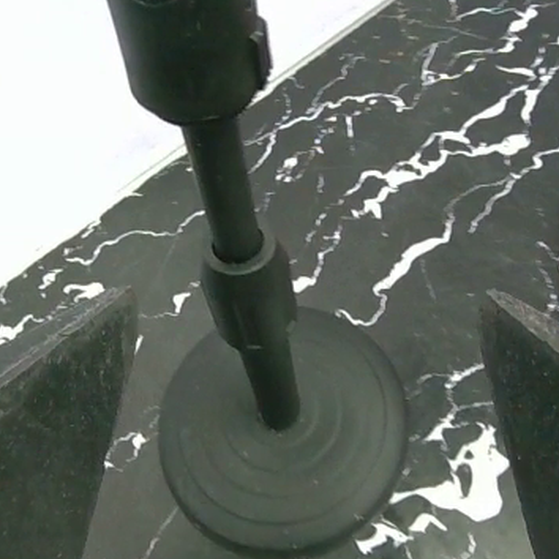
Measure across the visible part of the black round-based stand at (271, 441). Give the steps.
Real size ≈ 10.5 cm
Opposite edges: (165, 471), (404, 404)
Apparent size = sqrt((404 - 165)^2 + (471 - 404)^2) = 248 px
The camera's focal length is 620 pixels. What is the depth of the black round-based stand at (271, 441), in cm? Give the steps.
Depth = focal length * real size / apparent size = 620 * 10.5 / 248 = 26.2 cm
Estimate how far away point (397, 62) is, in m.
0.41
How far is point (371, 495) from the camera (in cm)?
24.8
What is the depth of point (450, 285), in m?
0.31
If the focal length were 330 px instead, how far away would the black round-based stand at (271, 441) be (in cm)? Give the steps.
Depth = focal length * real size / apparent size = 330 * 10.5 / 248 = 14.0 cm
